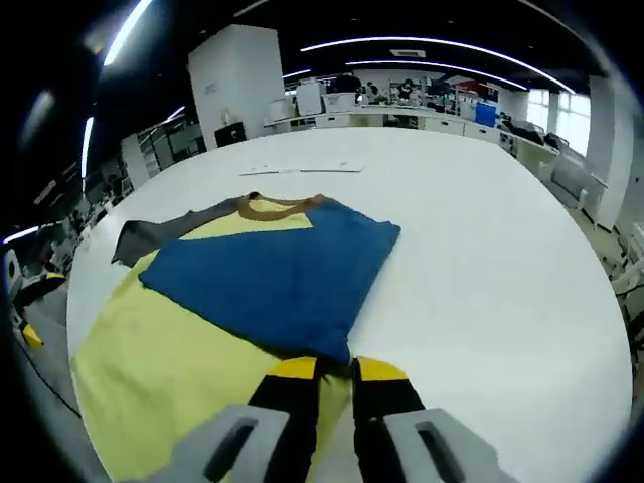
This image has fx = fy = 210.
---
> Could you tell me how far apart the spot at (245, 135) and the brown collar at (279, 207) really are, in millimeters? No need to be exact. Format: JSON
{"value_mm": 2704}
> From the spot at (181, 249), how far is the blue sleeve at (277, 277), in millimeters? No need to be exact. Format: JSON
{"value_mm": 167}
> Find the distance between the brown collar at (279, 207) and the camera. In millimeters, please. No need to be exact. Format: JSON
{"value_mm": 274}
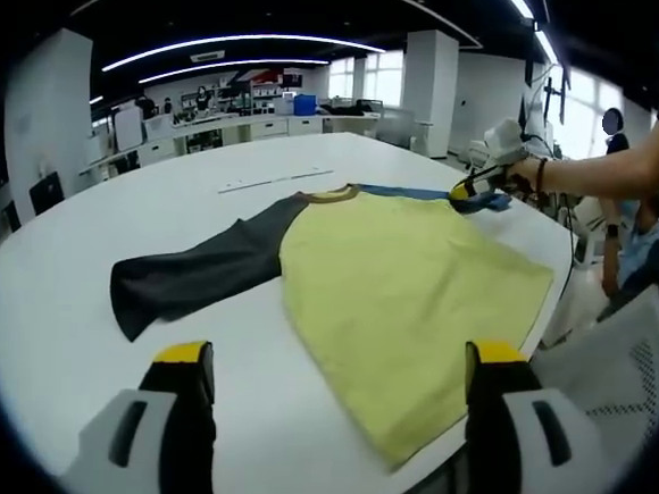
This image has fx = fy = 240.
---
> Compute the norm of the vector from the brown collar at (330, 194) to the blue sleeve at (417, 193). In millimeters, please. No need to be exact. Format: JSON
{"value_mm": 195}
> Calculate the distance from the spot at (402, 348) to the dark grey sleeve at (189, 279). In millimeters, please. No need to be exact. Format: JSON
{"value_mm": 248}
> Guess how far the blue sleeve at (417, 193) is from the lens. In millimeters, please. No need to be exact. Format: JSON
{"value_mm": 493}
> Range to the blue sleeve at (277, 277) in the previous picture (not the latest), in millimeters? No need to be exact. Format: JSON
{"value_mm": 177}
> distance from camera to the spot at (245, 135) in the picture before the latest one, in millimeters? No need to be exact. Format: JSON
{"value_mm": 2233}
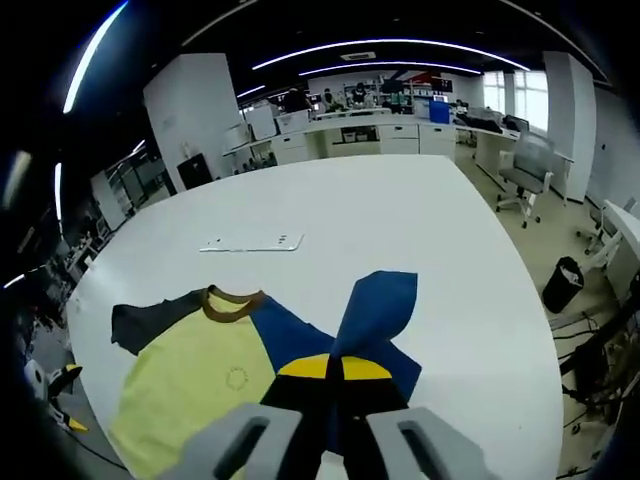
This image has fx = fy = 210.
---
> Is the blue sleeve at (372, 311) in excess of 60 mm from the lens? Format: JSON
{"value": true}
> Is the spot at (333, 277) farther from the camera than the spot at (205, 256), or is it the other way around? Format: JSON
{"value": "spot at (205, 256)"}
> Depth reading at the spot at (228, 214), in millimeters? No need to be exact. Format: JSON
{"value_mm": 596}
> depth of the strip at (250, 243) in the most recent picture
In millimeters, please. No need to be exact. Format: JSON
{"value_mm": 450}
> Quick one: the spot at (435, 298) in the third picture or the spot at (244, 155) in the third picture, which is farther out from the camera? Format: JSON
{"value": "spot at (244, 155) in the third picture"}
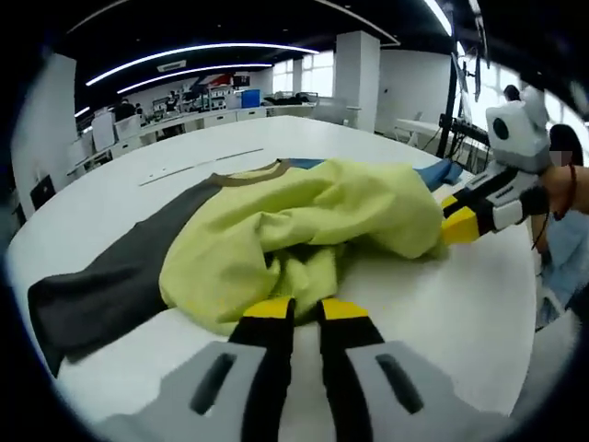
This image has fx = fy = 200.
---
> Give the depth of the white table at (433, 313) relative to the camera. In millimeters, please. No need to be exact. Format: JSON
{"value_mm": 109}
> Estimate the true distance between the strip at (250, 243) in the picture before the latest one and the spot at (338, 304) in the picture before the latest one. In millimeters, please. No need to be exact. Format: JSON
{"value_mm": 264}
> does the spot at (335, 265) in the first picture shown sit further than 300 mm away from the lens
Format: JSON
{"value": false}
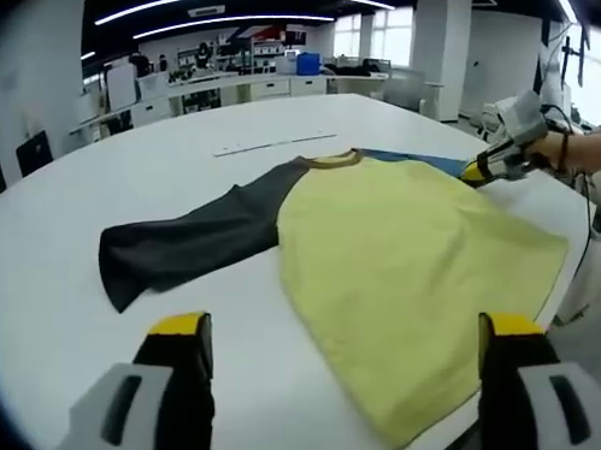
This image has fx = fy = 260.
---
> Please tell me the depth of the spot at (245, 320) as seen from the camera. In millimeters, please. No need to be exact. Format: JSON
{"value_mm": 210}
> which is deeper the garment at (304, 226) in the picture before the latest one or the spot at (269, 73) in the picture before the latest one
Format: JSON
{"value": "spot at (269, 73) in the picture before the latest one"}
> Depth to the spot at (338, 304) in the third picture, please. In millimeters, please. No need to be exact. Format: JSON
{"value_mm": 297}
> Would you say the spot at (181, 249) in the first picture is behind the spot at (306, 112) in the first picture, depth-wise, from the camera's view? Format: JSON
{"value": false}
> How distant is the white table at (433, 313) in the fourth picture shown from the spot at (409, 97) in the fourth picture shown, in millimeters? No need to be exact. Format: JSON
{"value_mm": 4933}
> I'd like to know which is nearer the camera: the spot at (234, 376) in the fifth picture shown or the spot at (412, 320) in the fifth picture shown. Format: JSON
{"value": "spot at (234, 376) in the fifth picture shown"}
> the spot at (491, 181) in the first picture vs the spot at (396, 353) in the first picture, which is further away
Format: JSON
{"value": "spot at (491, 181) in the first picture"}
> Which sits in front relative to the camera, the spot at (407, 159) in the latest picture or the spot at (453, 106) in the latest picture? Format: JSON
{"value": "spot at (407, 159) in the latest picture"}
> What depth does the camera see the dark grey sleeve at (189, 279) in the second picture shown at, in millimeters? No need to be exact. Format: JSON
{"value_mm": 253}
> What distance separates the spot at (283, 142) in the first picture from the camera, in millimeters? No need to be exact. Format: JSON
{"value_mm": 708}
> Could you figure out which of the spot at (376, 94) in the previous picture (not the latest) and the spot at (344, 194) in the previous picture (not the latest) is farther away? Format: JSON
{"value": "spot at (376, 94) in the previous picture (not the latest)"}
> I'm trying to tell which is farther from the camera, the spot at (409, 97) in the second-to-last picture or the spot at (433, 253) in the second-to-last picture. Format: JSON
{"value": "spot at (409, 97) in the second-to-last picture"}
